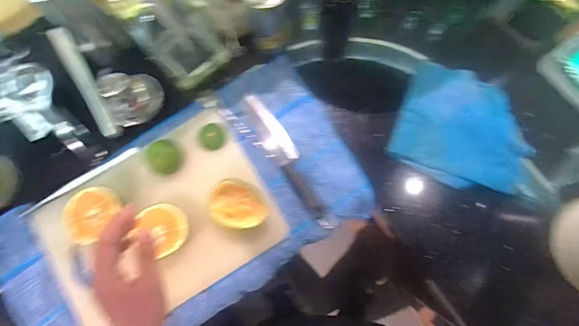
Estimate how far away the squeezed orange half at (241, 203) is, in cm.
51.0
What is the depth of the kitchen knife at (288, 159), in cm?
54.3
